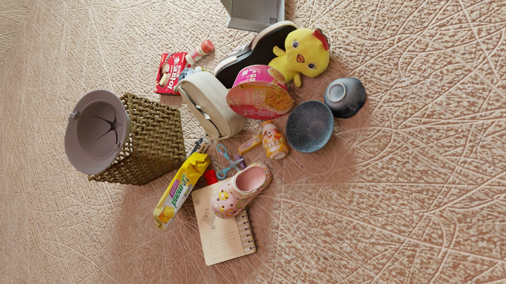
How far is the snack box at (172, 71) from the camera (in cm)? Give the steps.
Opposite edges: (172, 53), (172, 95)
Real size ~ 15.6 cm
Size in the image = 95 - 53 = 42 px
Focal length ~ 360 px
Depth = focal length * real size / size in the image = 360 * 15.6 / 42 = 133.7 cm
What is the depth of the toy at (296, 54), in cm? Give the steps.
Opposite edges: (282, 73), (325, 35)
Real size ~ 15.6 cm
Size in the image = sqrt((325 - 282)**2 + (73 - 35)**2) = 57 px
Depth = focal length * real size / size in the image = 360 * 15.6 / 57 = 98.5 cm
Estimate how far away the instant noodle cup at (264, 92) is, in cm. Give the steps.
Opposite edges: (225, 98), (292, 98)
Real size ~ 18.5 cm
Size in the image = 292 - 225 = 67 px
Depth = focal length * real size / size in the image = 360 * 18.5 / 67 = 99.4 cm
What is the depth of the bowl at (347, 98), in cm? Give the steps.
Opposite edges: (323, 98), (366, 98)
Real size ~ 10.5 cm
Size in the image = 366 - 323 = 43 px
Depth = focal length * real size / size in the image = 360 * 10.5 / 43 = 87.9 cm
